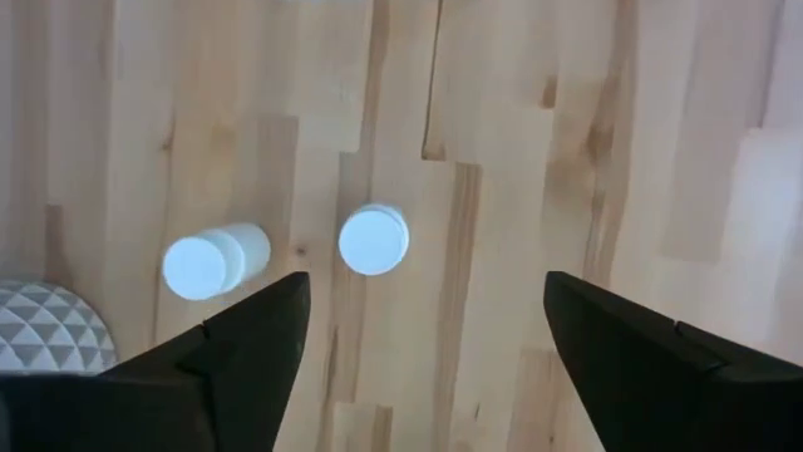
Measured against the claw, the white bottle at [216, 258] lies left.
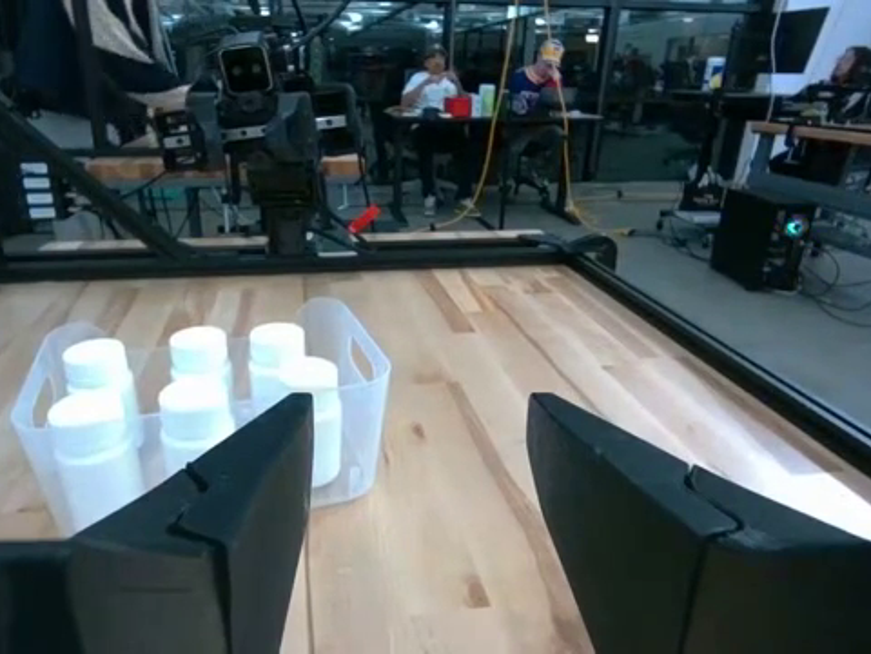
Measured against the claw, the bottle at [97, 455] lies left.
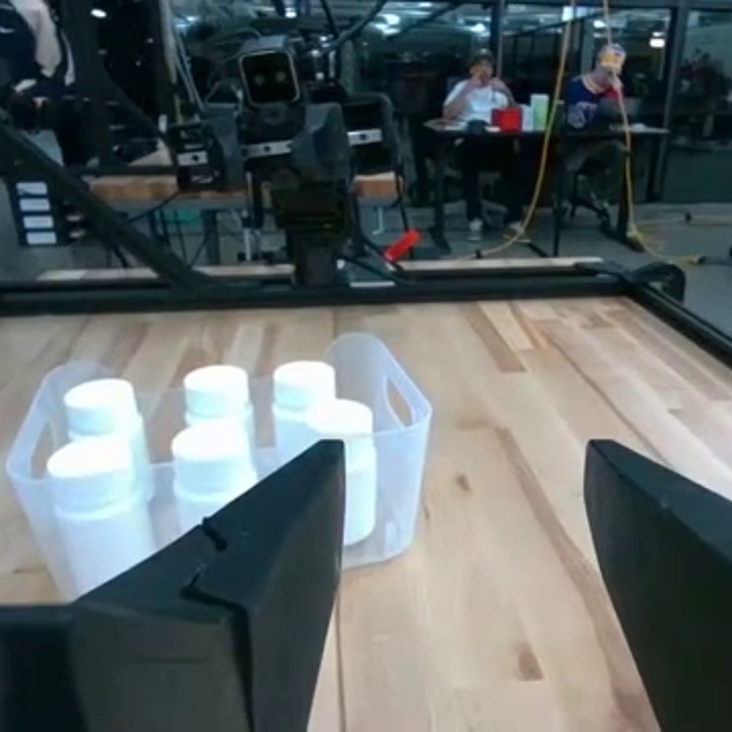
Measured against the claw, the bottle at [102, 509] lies left.
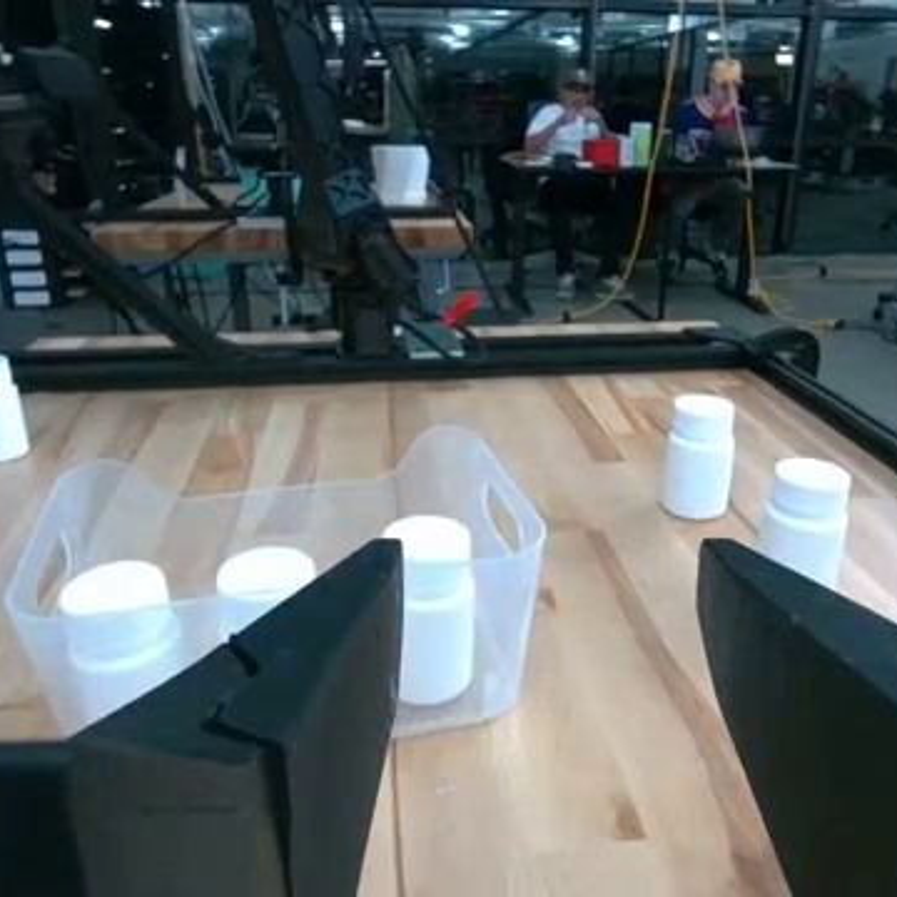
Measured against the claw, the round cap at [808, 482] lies right.
